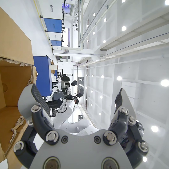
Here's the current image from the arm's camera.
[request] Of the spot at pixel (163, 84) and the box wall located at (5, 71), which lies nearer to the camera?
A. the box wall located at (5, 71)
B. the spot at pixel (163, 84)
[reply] A. the box wall located at (5, 71)
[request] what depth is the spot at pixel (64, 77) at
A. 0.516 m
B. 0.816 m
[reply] A. 0.516 m
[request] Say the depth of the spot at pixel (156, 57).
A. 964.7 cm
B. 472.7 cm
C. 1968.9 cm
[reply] B. 472.7 cm
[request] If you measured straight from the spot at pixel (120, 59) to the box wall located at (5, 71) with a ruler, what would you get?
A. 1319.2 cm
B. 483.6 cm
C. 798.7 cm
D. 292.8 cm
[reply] C. 798.7 cm
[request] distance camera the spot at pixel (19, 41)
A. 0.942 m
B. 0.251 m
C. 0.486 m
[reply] B. 0.251 m
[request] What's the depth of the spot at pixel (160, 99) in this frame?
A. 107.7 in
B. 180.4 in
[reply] B. 180.4 in
